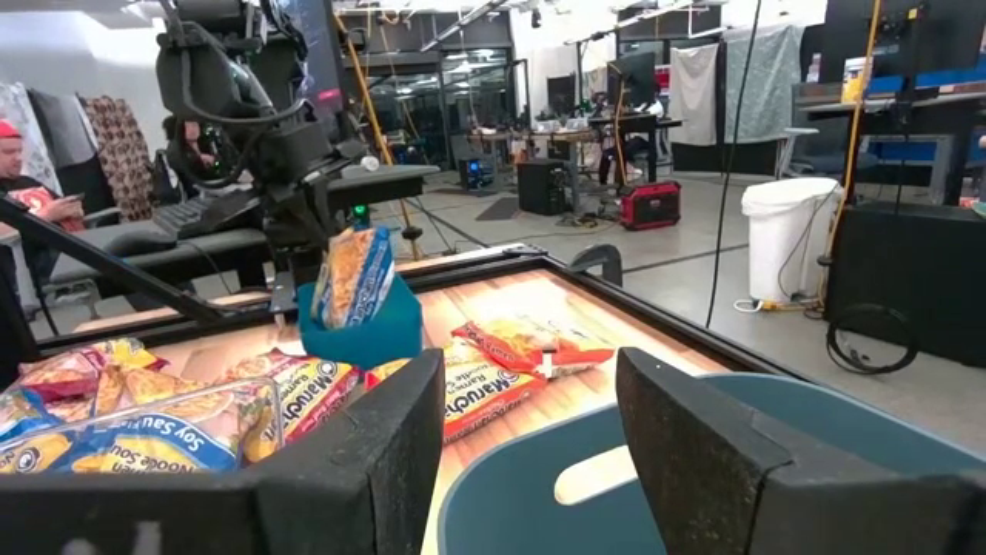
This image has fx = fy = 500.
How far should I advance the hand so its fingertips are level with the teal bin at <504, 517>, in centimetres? Around 6.7 cm
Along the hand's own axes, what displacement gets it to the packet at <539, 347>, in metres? Right: 0.036 m, down: 0.172 m, forward: 0.329 m
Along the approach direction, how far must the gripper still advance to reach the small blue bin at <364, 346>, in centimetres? Around 35.5 cm
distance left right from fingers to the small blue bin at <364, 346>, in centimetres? Left: 14.0 cm
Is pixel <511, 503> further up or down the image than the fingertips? Down
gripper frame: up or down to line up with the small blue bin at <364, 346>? Down
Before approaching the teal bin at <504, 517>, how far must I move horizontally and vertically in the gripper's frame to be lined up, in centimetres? Left: 0.5 cm, down: 11.4 cm
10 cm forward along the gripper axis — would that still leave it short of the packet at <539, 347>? Yes
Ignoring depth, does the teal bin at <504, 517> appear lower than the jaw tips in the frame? Yes
